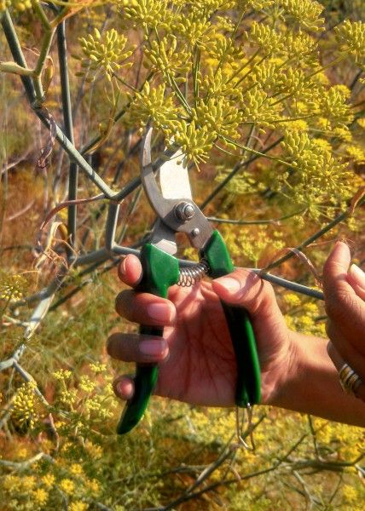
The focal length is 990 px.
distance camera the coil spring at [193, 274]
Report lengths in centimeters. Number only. 62.0
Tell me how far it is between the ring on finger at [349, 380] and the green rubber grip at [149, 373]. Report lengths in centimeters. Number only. 12.5
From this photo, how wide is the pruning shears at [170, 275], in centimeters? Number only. 6.0
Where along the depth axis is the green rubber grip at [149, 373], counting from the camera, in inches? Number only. 24.2
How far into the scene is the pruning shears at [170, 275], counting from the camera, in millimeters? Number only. 594
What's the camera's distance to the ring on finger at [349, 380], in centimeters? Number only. 61.9
